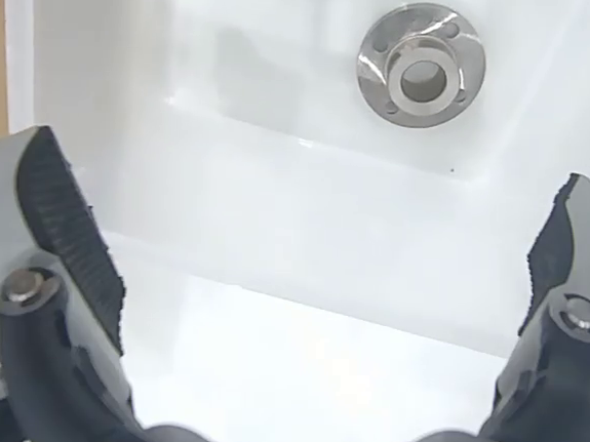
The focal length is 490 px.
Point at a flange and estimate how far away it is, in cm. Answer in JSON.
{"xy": [387, 55], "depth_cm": 21.2}
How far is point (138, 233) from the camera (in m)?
0.278
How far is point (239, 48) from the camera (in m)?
0.228
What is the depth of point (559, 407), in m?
0.070
